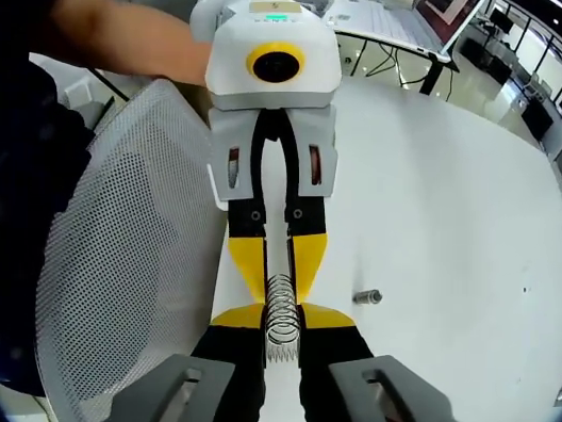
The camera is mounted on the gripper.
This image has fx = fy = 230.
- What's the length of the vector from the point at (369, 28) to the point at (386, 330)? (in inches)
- I'd say 20 inches.
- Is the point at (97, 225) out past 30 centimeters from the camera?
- No
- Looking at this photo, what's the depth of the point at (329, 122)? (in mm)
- 129 millimeters.
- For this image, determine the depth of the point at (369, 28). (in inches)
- I'd estimate 12 inches.
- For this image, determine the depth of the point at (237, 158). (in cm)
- I'd say 13 centimeters.
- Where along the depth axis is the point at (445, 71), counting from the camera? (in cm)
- I'd say 137 centimeters.
